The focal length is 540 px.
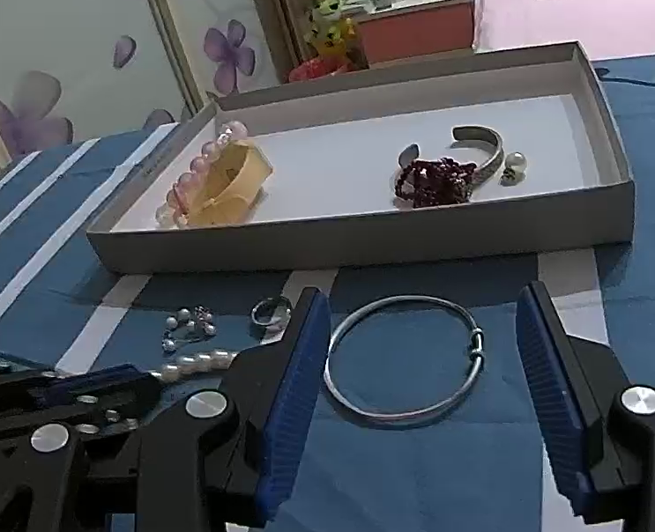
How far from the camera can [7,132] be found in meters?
1.056

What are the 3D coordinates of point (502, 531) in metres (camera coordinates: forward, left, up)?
(0.157, -0.052, -0.089)

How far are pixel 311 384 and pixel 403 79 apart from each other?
1.186ft

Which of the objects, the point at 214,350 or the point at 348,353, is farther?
the point at 214,350

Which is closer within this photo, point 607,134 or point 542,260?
point 542,260

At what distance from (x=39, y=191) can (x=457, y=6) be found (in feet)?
5.486

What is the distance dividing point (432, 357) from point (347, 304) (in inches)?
2.24

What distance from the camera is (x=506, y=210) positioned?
23.6cm

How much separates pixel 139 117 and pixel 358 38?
3.385ft

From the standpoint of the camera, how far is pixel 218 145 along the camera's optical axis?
0.348 meters

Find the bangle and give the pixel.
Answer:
(403, 369)

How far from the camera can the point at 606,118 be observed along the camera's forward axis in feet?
0.895

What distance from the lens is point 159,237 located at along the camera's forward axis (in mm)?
313

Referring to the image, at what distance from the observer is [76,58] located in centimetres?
124.8

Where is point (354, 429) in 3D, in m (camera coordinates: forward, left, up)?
(0.210, -0.009, -0.065)

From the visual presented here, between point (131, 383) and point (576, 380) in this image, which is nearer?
point (576, 380)

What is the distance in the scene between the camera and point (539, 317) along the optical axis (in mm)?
103

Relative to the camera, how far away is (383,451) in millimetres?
198
